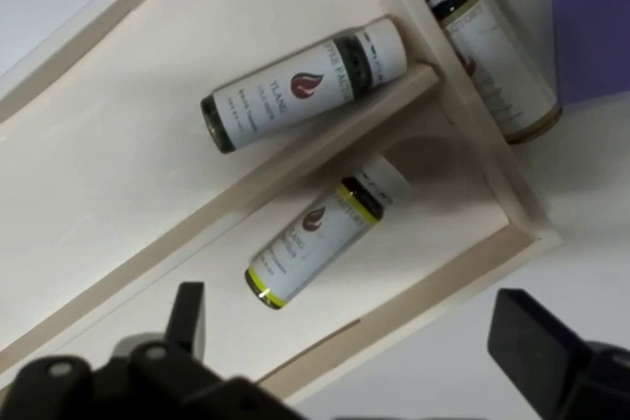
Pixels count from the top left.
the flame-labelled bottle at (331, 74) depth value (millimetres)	195
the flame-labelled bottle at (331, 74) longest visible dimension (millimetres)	77
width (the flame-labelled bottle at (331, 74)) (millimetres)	23
